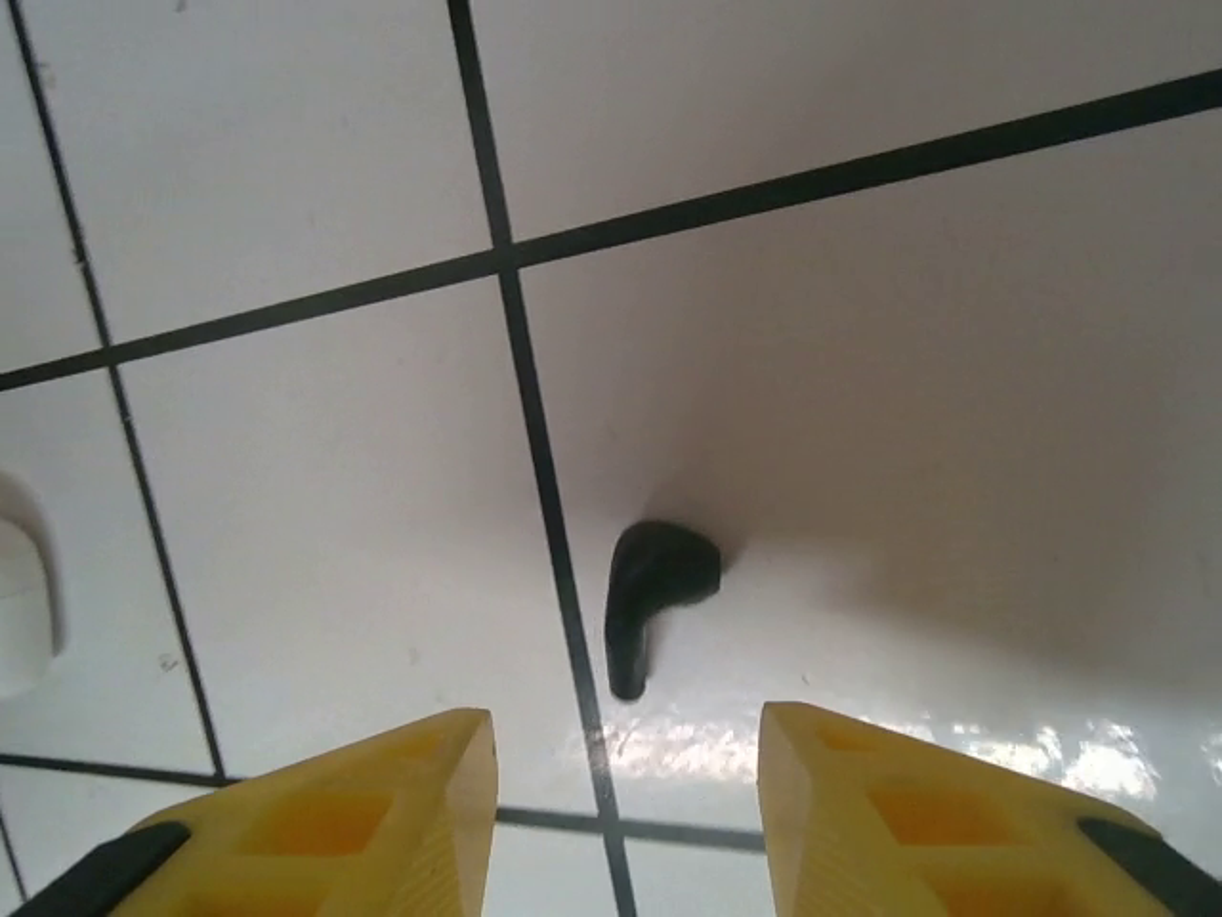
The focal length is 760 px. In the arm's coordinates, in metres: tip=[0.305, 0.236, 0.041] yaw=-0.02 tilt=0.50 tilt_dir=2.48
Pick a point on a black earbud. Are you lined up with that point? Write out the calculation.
Black earbud: pixel (657, 575)
Where the gripper would land: (701, 650)
Gap right in the picture ≈ -0.005 m
Gap up in the picture ≈ 0.013 m
Picture right, in the arm's axes = (cos(yaw), sin(yaw)) = (cos(-0.02), sin(-0.02)) = (1.000, -0.020)
Picture up, in the arm's axes = (-sin(yaw), cos(yaw)) = (0.020, 1.000)
Move = gap right × picture right + gap up × picture up = -0.005 × (1.000, -0.020) + 0.013 × (0.020, 1.000) = (-0.005, 0.013) m
Goal = tip + move = (0.305, 0.236) + (-0.005, 0.013) = (0.300, 0.249) m
Distance to move = √((-0.005)² + 0.013²) = 0.014 m
Lined up (within 0.02 m)? 0.014 < 0.02, so yes
